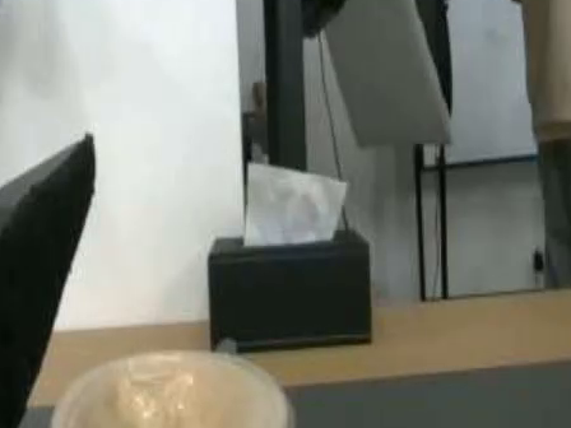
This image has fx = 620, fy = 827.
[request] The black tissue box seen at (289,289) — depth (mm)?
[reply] 755 millimeters
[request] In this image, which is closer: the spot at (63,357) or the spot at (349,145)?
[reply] the spot at (63,357)
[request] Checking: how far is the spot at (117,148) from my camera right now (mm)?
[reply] 908 millimeters
